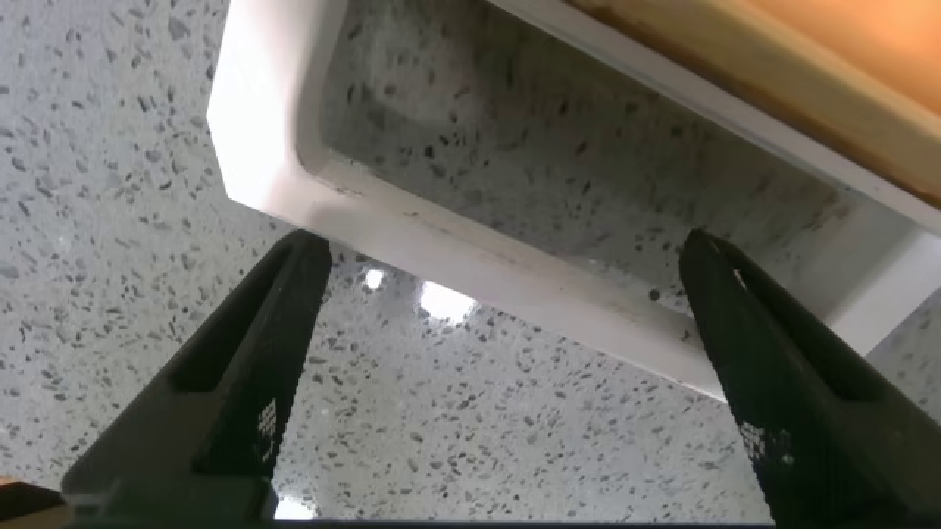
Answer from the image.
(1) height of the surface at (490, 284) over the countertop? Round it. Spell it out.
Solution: Three centimetres.
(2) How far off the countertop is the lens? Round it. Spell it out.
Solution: Thirteen centimetres.
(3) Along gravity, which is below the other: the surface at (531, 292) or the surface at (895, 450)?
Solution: The surface at (531, 292).
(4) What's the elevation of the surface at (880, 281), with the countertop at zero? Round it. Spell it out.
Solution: Two centimetres.
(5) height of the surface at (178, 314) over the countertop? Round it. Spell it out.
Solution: Zero centimetres.
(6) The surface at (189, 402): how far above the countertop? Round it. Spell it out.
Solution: Seven centimetres.
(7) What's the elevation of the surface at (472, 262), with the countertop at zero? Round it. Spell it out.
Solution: Three centimetres.
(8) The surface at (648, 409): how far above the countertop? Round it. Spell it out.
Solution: Zero centimetres.
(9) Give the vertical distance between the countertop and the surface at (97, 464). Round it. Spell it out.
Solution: Seven centimetres.
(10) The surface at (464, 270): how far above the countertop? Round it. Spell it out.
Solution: Three centimetres.
